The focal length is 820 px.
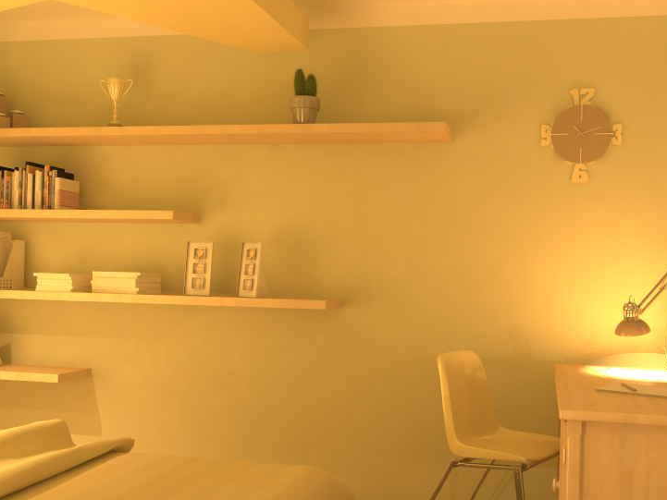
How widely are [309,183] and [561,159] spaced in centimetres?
121

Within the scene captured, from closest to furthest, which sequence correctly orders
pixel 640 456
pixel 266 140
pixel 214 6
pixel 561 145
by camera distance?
pixel 640 456, pixel 214 6, pixel 561 145, pixel 266 140

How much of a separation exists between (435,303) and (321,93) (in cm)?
117

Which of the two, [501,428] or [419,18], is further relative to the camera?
[419,18]

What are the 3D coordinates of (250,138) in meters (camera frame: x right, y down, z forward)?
(-0.40, -0.53, 3.96)

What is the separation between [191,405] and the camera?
13.7ft

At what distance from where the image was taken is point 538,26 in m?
3.81

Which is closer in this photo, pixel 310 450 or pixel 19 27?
pixel 310 450

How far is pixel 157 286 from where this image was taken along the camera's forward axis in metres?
4.10

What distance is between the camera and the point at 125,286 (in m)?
3.98

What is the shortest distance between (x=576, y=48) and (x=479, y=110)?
517mm

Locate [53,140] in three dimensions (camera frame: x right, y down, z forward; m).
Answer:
(-1.42, -0.55, 4.24)

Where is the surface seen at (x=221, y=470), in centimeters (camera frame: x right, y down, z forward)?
(-37, 73, 272)

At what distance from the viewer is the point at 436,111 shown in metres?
3.91

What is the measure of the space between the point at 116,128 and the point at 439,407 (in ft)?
6.69

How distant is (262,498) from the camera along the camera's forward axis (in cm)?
237

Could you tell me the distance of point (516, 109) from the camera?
3.82 metres

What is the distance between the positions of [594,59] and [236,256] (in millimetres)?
1948

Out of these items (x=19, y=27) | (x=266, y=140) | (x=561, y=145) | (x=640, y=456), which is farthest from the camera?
(x=19, y=27)

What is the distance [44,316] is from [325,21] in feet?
6.94

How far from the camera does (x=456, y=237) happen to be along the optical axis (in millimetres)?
3862

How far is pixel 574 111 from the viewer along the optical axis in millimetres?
3731

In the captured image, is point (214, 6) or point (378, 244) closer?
point (214, 6)
